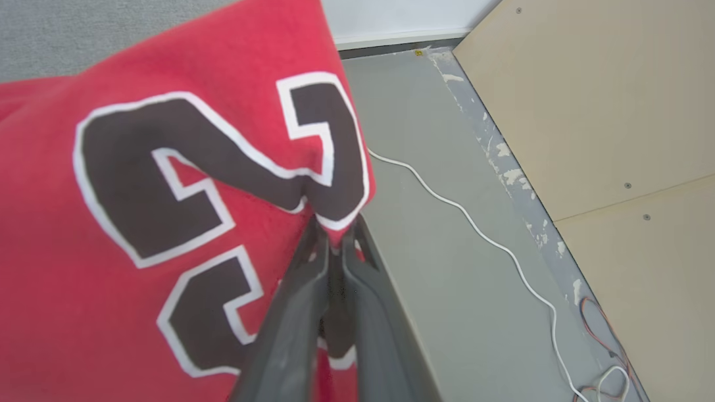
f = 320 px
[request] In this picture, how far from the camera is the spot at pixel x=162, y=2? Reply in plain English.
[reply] Looks like 28.2 cm.
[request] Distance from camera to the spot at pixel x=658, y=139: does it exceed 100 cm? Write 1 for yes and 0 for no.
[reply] 0
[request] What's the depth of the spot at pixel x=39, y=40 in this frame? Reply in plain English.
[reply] 21.7 cm from the camera.
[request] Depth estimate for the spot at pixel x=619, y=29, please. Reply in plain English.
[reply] The spot at pixel x=619, y=29 sits about 58.5 cm away.
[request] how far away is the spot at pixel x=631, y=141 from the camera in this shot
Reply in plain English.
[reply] Depth: 60.1 cm.
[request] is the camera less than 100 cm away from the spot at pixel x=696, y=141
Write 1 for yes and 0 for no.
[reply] 1
